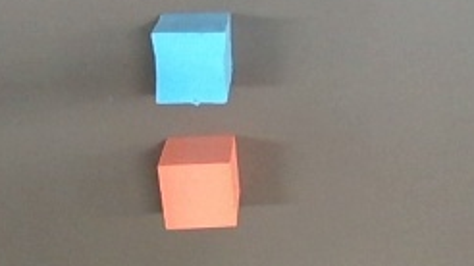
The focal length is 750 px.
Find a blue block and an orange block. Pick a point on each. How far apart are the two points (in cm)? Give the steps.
Blue block: at (189, 39), depth ~ 58.8 cm
Orange block: at (197, 168), depth ~ 62.3 cm
Offset in the image plane ~ 10.6 cm
Depth offset = 62.3 - 58.8 = 3.5 cm
Straight-line distance = sqrt(offset in the image plane**2 + depth offset**2) = sqrt(10.6**2 + 3.5**2) = 11.2 cm
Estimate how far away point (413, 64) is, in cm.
63.9
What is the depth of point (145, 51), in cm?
65.9
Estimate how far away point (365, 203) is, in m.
0.685
